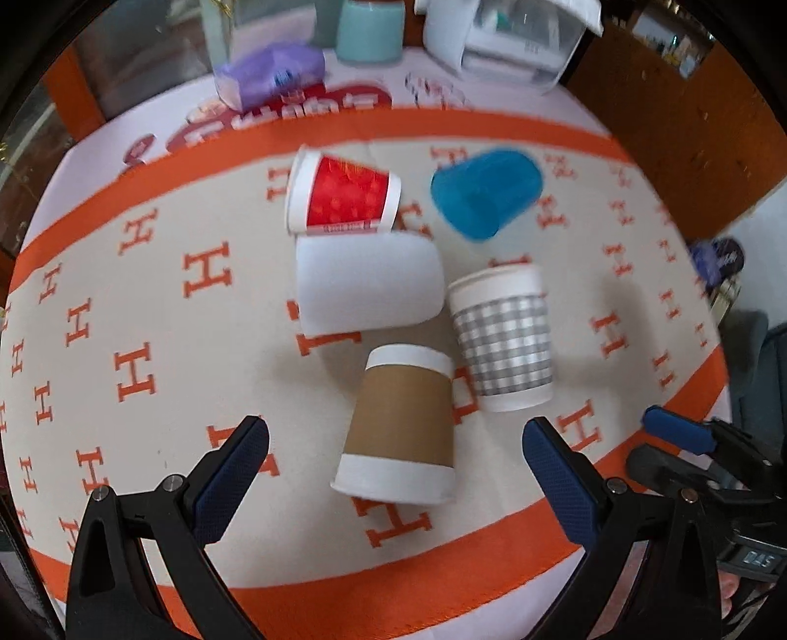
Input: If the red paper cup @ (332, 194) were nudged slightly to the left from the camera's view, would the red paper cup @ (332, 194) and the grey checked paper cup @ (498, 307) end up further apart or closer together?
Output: Further apart.
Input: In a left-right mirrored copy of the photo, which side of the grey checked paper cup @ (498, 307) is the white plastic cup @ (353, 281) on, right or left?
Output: Right.
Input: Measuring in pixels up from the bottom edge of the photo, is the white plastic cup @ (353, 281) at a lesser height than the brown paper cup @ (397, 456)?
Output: No.
